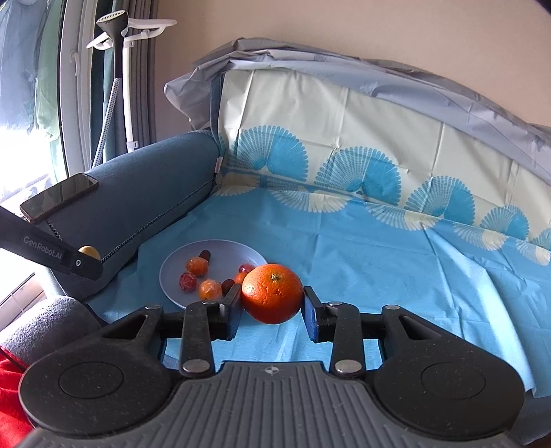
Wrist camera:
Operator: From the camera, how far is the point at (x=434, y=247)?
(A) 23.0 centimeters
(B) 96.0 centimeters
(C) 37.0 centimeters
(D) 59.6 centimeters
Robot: (D) 59.6 centimeters
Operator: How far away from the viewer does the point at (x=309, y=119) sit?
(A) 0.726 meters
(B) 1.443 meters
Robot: (A) 0.726 meters
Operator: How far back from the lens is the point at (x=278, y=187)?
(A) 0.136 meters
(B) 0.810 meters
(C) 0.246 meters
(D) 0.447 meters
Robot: (B) 0.810 meters
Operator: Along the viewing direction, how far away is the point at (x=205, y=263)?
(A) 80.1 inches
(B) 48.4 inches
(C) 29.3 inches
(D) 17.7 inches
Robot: (D) 17.7 inches
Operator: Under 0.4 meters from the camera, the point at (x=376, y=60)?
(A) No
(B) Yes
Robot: (A) No
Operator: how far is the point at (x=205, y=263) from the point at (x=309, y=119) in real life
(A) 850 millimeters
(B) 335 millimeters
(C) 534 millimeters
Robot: (C) 534 millimeters
